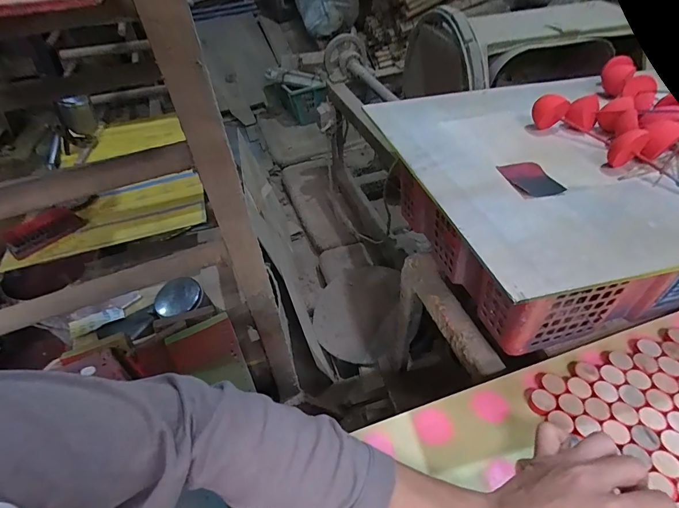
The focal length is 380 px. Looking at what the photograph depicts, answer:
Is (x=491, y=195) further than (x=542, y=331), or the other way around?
(x=542, y=331)

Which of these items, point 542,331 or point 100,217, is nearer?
point 542,331

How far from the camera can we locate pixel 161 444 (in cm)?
25.7

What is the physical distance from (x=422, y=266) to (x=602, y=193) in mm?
250

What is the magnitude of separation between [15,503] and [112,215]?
2.513ft

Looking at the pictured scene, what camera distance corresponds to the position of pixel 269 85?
7.119 ft

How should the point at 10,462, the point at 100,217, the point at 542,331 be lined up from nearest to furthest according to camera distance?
1. the point at 10,462
2. the point at 542,331
3. the point at 100,217

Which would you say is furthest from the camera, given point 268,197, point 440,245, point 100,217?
point 268,197

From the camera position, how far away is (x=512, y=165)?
38.8 centimetres

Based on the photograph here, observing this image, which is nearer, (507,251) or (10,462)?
(10,462)

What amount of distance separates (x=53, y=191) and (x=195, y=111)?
0.547ft

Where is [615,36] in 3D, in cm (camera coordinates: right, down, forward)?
(47.4, -37.4, 65.4)

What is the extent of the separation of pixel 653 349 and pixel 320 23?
2.63 metres

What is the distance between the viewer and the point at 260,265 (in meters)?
0.54

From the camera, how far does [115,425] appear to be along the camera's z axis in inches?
9.85

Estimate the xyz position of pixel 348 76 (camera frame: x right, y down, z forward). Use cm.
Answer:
(3.1, -61.7, 132.4)

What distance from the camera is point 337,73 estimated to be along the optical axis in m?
1.30

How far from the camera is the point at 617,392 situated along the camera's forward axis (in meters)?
0.37

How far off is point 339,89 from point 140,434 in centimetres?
128.6

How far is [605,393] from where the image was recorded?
37.3 centimetres

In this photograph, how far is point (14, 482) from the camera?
0.20 metres

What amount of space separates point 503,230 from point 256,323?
0.44m

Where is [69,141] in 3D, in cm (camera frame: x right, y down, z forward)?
(-79.6, -33.2, 112.3)
